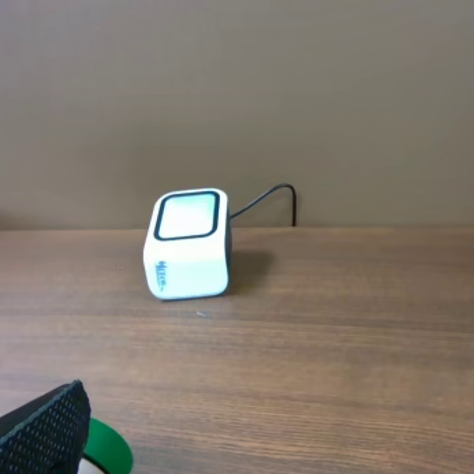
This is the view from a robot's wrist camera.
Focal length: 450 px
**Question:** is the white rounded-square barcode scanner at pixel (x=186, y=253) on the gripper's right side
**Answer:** Nope

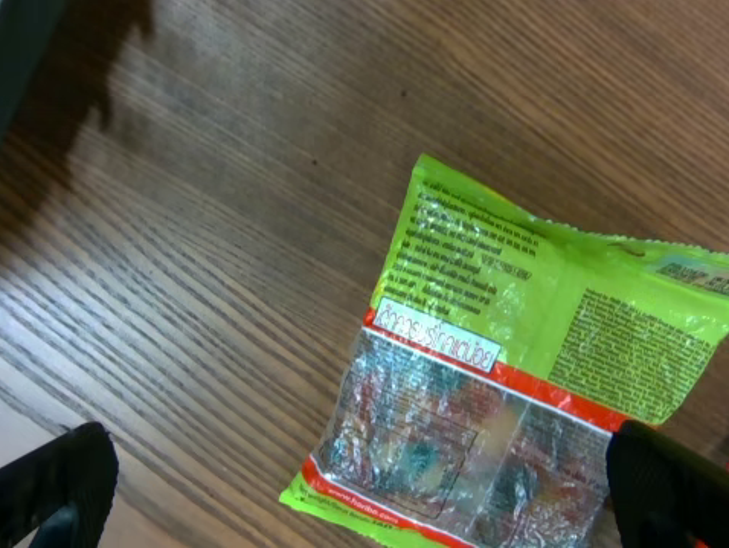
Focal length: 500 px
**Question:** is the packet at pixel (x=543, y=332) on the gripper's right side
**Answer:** Yep

